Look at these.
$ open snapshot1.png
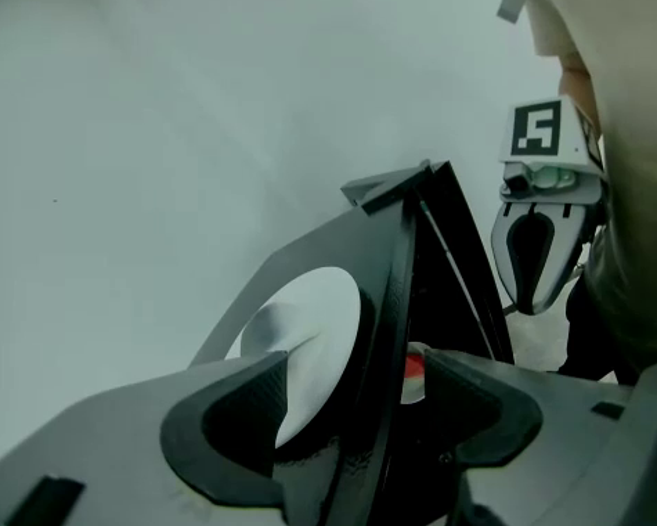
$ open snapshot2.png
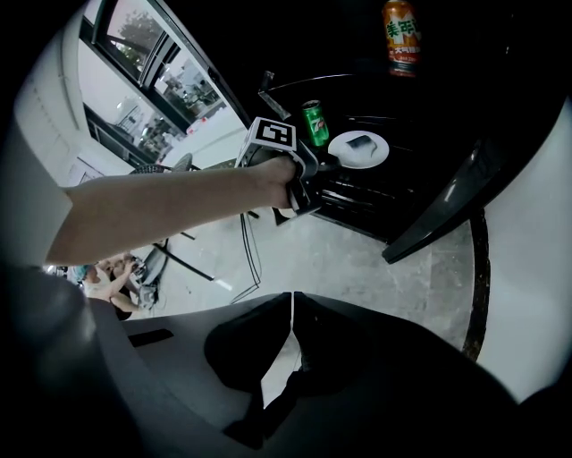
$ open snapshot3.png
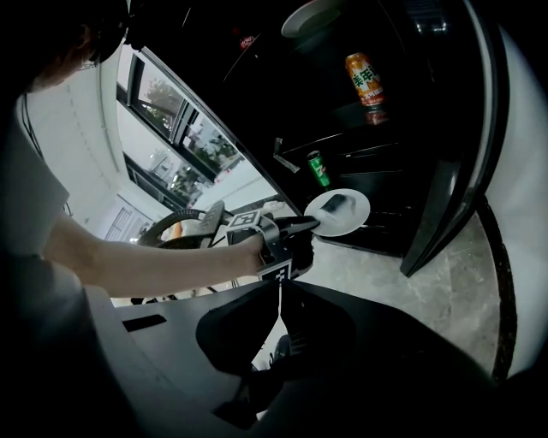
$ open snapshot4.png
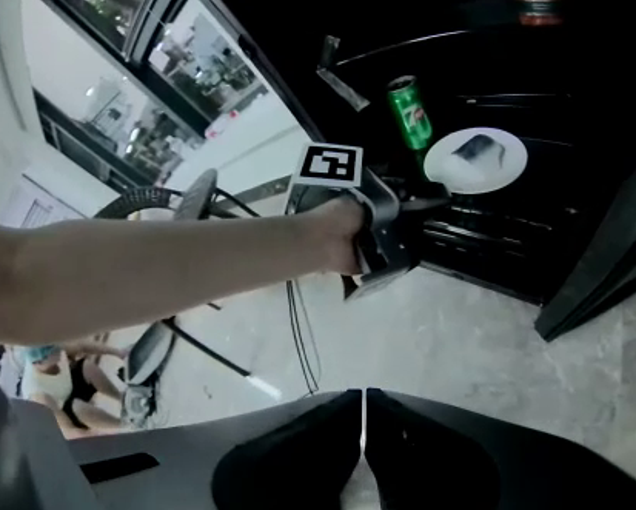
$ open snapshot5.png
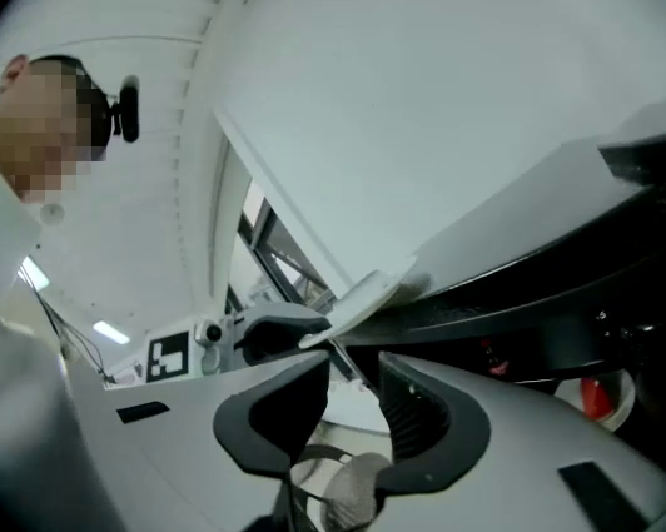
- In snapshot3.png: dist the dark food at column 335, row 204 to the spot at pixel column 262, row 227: 170mm.
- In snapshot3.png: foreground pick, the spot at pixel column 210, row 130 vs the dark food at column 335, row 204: The dark food at column 335, row 204.
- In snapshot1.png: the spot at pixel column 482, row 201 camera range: 567mm.
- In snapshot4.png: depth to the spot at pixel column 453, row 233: 405mm.
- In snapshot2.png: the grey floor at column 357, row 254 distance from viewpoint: 448mm.
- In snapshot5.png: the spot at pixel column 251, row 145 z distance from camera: 807mm.
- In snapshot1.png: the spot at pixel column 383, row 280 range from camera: 134mm.
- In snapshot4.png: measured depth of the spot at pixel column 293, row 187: 213mm.
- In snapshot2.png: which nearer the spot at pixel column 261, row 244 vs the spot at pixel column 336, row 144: The spot at pixel column 336, row 144.
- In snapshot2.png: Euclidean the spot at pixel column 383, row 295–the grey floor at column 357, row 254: 166mm.
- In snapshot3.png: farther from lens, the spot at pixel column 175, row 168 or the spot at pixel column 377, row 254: The spot at pixel column 175, row 168.
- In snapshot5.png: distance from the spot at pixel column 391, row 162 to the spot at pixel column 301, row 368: 521mm.
